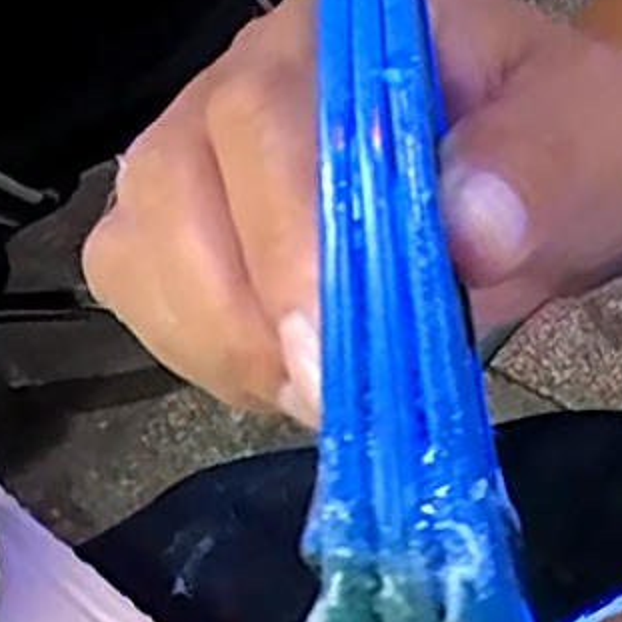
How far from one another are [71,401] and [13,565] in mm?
958

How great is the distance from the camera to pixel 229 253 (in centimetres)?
16.0

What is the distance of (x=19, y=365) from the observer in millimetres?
1281

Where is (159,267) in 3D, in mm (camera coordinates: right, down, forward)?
(-22, -6, 163)

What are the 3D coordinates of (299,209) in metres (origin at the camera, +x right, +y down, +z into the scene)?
(-0.002, -0.014, 0.152)

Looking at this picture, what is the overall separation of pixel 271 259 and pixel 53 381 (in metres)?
1.179

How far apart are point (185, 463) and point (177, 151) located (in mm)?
1098

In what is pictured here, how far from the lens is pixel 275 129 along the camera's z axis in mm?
155

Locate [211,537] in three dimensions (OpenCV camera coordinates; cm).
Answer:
(-4.8, 10.7, 53.0)

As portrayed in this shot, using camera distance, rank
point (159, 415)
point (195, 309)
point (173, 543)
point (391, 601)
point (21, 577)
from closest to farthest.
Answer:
point (391, 601) < point (195, 309) < point (21, 577) < point (173, 543) < point (159, 415)

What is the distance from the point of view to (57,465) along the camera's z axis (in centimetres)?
121.7

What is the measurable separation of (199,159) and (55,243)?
1.266m

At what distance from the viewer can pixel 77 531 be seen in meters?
1.176

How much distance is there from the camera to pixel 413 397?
0.138 metres

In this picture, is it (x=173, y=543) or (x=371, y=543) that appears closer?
(x=371, y=543)

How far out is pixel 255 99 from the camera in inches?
6.18

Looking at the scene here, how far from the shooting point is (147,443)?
1.238m

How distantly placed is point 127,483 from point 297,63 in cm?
109.3

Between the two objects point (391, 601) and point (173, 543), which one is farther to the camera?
point (173, 543)

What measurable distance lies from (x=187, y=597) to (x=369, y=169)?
0.418 meters

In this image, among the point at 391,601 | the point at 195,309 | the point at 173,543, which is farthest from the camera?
the point at 173,543

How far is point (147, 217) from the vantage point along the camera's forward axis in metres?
0.164
